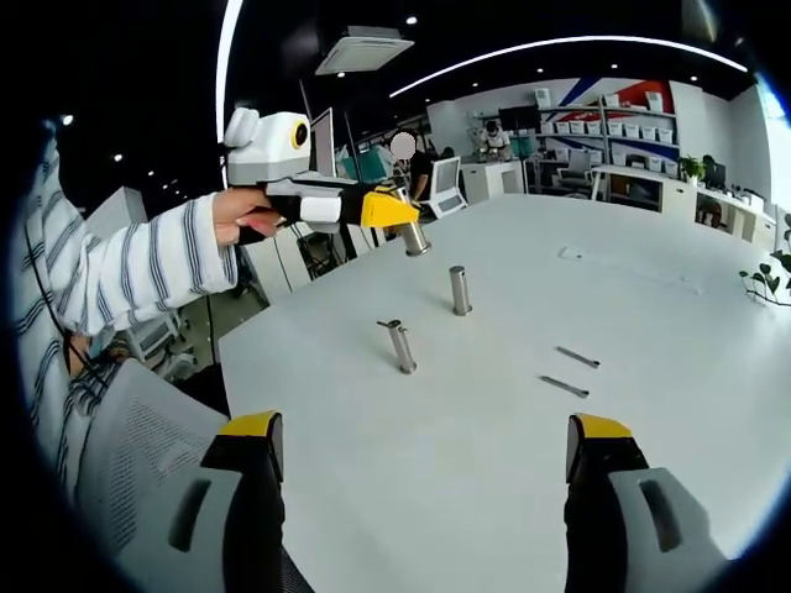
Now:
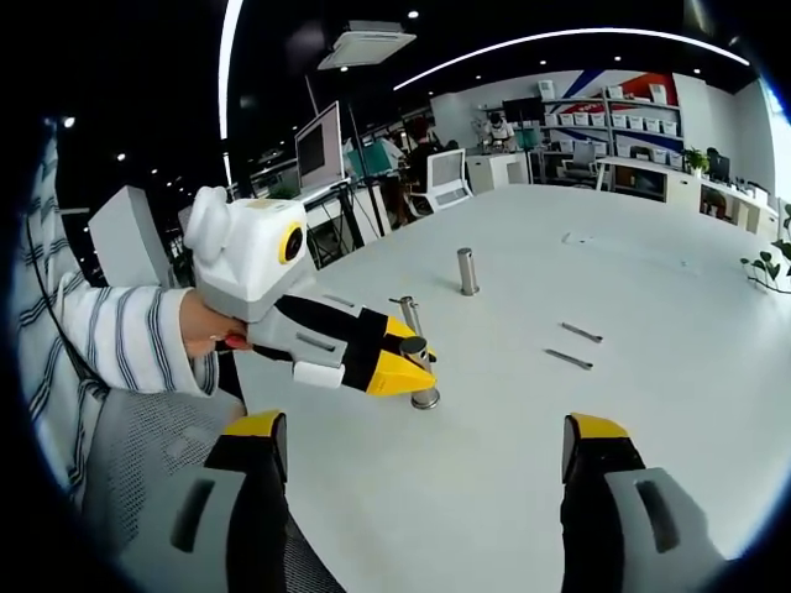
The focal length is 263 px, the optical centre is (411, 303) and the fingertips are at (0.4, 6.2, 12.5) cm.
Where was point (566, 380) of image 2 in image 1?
[561, 409]
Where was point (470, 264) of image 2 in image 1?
[463, 283]
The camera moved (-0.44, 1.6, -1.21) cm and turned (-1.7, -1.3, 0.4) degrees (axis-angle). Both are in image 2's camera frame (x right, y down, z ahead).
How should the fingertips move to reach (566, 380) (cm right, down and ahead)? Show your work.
Same point in image 1: (561, 409)
Lens distortion: too large to triangulate
Estimated depth ≈ 20.0 cm
Right of the camera ≈ 14.0 cm
Down from the camera ≈ 7.0 cm
Offset = (right, down, depth) − fingertips = (14.0, 7.0, 20.0) − (0.4, 6.2, 12.5) = (13.6, 0.8, 7.5) cm
Between the fingers? no
